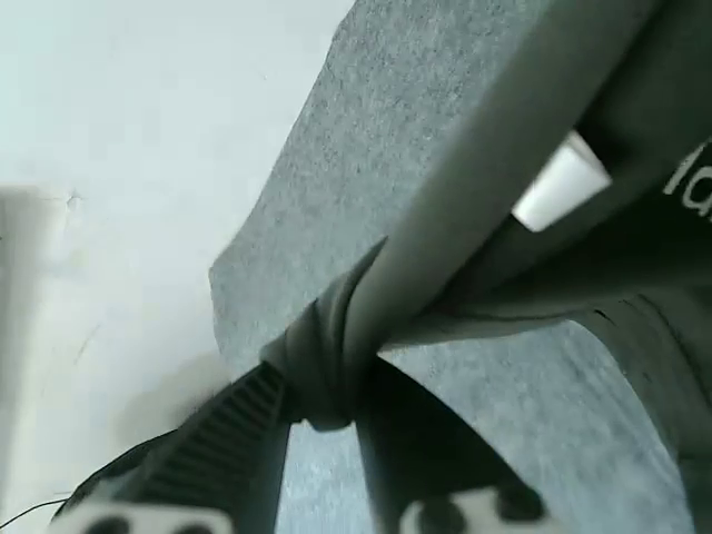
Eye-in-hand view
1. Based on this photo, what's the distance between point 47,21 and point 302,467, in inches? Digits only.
16.6
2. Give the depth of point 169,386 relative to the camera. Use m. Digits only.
0.823
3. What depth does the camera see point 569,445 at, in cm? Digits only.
26.4
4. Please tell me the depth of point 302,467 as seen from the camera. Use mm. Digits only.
469
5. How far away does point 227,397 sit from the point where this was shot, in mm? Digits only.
106
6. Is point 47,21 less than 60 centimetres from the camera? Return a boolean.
True
